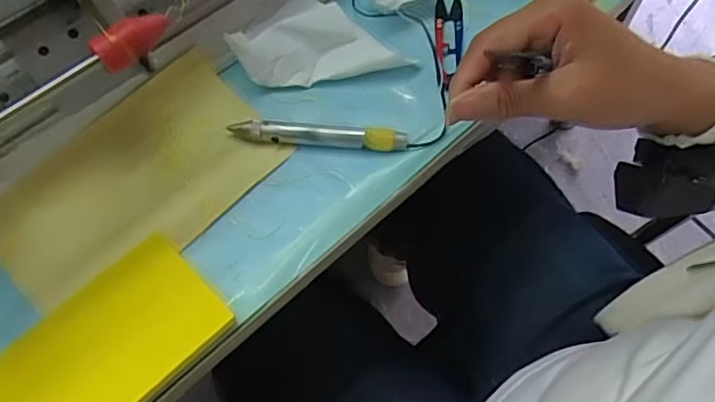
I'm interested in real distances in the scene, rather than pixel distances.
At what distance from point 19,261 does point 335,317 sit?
31.5 cm

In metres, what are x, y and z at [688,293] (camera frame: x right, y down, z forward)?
(0.221, 0.062, 0.389)

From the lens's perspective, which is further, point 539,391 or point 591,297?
point 591,297

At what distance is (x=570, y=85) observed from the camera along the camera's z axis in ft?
0.949

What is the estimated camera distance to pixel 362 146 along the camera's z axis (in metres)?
0.420

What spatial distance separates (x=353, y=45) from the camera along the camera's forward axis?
46.0cm

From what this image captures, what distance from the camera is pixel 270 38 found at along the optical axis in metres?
0.445

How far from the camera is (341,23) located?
0.461 m

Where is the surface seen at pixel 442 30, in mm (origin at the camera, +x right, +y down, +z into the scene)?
(70, -141, 482)

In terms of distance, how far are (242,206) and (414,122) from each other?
139mm

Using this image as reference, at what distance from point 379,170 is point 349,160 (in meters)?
0.023

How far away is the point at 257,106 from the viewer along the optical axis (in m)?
0.440

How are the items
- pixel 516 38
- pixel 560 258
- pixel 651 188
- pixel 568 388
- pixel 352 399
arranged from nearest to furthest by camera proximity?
pixel 516 38 < pixel 651 188 < pixel 568 388 < pixel 352 399 < pixel 560 258

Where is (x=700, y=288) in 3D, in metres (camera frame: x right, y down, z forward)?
(0.222, 0.057, 0.378)

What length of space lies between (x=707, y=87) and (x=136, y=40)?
0.995 ft

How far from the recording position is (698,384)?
0.832 ft

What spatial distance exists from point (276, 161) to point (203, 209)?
2.46 inches

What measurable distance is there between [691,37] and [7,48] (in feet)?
5.736

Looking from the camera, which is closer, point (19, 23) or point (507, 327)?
point (19, 23)

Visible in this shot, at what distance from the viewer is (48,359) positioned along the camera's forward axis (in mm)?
338

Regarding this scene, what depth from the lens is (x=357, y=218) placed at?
40.0 centimetres

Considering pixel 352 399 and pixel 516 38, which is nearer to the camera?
pixel 516 38

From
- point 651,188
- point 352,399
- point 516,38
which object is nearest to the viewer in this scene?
point 516,38
